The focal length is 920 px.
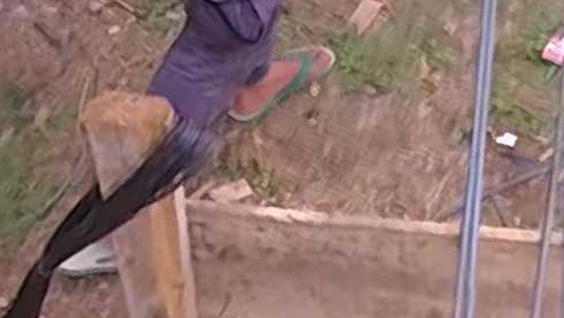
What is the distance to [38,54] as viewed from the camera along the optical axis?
212.8cm

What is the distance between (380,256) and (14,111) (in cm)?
142.3

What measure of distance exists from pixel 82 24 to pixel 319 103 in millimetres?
654

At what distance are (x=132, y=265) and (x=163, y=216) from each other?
7.4 cm

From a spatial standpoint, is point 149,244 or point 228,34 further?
point 228,34

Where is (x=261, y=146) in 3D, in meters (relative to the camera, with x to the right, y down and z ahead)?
(-0.042, -0.027, 1.904)

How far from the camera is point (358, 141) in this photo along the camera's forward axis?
1.90 metres

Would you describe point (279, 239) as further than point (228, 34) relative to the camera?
No

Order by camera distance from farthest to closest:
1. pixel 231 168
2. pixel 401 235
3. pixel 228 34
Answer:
1. pixel 231 168
2. pixel 228 34
3. pixel 401 235

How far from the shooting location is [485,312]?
0.80m

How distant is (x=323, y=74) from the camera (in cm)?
201.2

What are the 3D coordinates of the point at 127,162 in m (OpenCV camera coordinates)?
(-0.110, 0.002, 0.658)

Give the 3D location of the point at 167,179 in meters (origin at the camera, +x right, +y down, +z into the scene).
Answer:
(-0.083, 0.015, 0.664)

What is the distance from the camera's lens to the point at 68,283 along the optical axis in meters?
1.67

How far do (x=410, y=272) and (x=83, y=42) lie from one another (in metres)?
1.57

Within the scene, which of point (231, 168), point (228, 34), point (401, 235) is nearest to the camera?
point (401, 235)

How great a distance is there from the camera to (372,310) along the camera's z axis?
0.82 m

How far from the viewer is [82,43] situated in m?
2.17

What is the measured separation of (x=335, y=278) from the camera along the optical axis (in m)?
0.79

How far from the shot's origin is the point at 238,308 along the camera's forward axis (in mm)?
858

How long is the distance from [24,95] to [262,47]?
806 millimetres

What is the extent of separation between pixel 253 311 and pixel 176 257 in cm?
12.1
